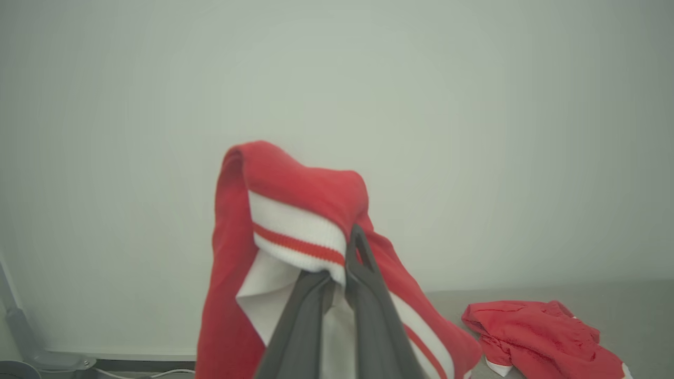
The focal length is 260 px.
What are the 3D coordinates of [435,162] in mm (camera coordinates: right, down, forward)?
(243, -116, 630)

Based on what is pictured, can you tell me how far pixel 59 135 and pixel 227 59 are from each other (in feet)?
1.48

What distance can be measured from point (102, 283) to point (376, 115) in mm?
869

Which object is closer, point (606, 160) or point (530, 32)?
point (530, 32)

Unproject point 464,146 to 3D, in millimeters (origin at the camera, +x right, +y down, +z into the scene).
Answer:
(307, -155, 618)

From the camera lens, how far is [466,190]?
0.65m

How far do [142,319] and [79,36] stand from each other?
0.73 meters

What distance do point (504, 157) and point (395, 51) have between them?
0.36 m

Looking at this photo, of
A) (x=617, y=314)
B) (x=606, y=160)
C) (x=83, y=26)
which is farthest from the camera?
(x=606, y=160)

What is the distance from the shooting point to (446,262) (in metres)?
0.71

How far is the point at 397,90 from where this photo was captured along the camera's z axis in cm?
58.1

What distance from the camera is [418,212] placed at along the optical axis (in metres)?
0.67

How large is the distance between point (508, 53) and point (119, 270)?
3.643ft

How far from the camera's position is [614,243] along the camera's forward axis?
0.71m

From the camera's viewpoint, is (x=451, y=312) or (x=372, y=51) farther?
(x=372, y=51)

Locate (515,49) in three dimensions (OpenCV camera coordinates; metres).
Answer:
(0.393, -0.353, 0.550)

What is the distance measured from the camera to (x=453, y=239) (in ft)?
2.27

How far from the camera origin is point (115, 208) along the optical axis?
0.65 meters

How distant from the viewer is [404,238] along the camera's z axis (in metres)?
0.69

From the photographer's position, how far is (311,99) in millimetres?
585

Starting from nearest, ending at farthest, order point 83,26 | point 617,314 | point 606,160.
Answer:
point 617,314, point 83,26, point 606,160

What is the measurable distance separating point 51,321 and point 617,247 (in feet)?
5.58

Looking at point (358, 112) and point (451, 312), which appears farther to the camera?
point (358, 112)
